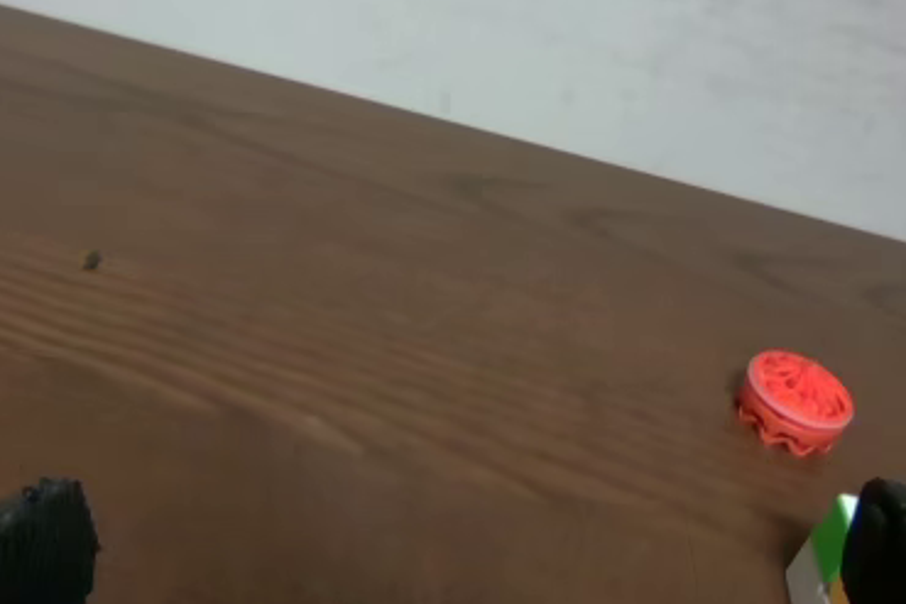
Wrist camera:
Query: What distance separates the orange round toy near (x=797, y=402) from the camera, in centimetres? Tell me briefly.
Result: In camera coordinates, the orange round toy near (x=797, y=402) has a depth of 37.6 cm.
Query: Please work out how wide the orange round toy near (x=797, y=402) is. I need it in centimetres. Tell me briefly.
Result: To grasp the orange round toy near (x=797, y=402), the gripper must open about 5.0 cm.
